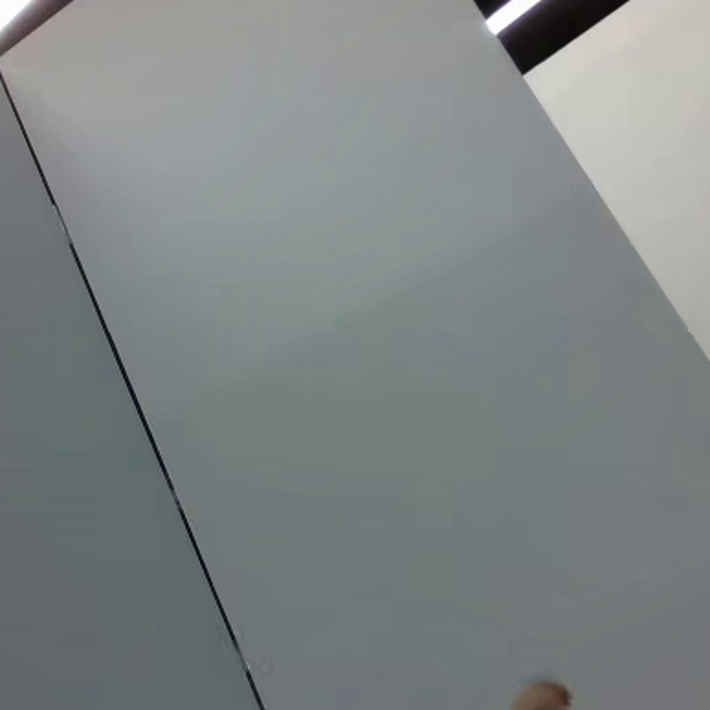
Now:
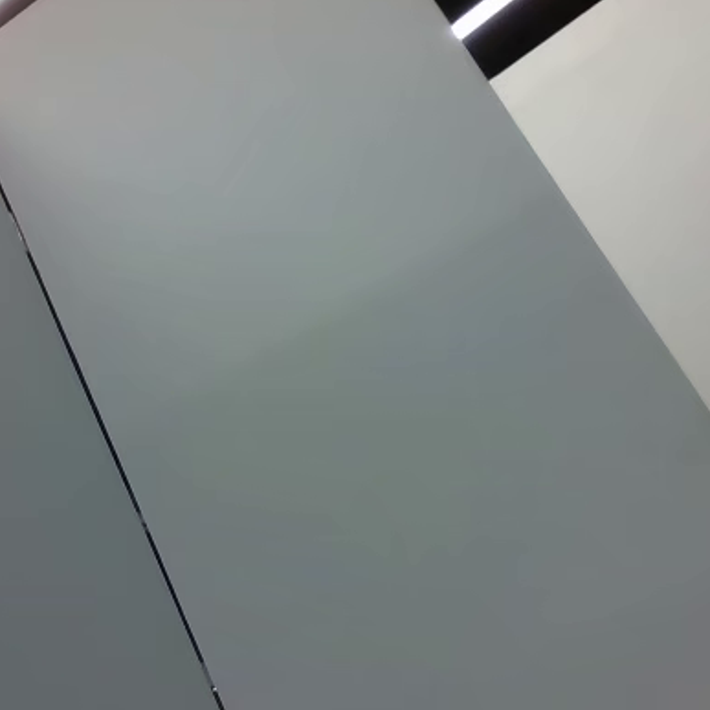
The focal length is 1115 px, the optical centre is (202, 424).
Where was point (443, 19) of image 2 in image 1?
[477, 14]
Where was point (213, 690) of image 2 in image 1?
[246, 671]
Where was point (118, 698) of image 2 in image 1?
[153, 678]
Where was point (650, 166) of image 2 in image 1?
[692, 155]
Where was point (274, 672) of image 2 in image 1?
[305, 656]
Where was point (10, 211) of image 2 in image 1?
[53, 204]
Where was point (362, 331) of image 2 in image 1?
[395, 323]
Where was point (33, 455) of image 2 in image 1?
[73, 443]
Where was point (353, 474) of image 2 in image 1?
[385, 464]
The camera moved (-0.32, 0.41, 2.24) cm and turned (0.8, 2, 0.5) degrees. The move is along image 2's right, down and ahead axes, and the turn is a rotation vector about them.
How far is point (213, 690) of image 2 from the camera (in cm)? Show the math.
Same point in image 1: (246, 671)
Lens distortion: small
Without the rotation = (246, 671) rotated by (-0.8, -2, -0.5) degrees = (209, 687)
Disparity in x = 209 - 213 = -4 px, too small to triangulate
Depth by eye ≈ 91.4 cm
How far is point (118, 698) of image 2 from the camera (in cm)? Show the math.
Same point in image 1: (153, 678)
Lens distortion: small
Without the rotation = (153, 678) rotated by (-0.8, -2, -0.5) degrees = (116, 696)
Disparity in x = 116 - 118 = -2 px, too small to triangulate
Depth by eye ≈ 80.9 cm
